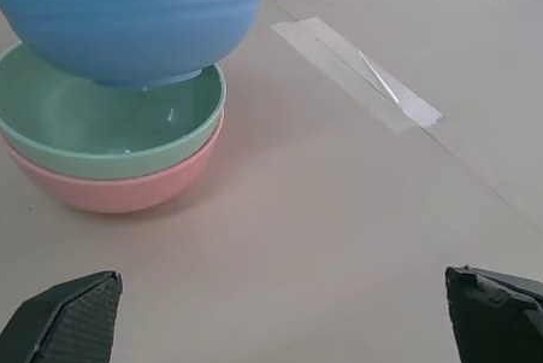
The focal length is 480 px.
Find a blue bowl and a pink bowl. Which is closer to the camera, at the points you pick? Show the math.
Blue bowl: at (125, 16), depth ≈ 19.3 cm
Pink bowl: at (110, 197), depth ≈ 25.1 cm
Depths: 19.3 < 25.1
Closer: blue bowl
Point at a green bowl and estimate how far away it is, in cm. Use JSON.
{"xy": [81, 128], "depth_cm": 30.9}
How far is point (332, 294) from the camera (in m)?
0.28
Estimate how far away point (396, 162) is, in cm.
36.2
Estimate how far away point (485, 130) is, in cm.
40.3
